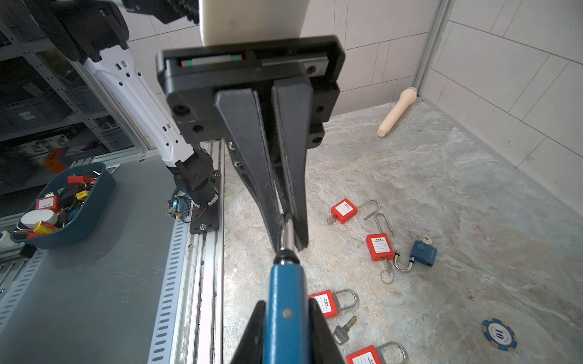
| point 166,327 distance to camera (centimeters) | 38.5 |
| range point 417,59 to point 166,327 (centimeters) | 100.2 |
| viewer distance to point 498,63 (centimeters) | 50.9 |
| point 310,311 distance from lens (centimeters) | 7.6 |
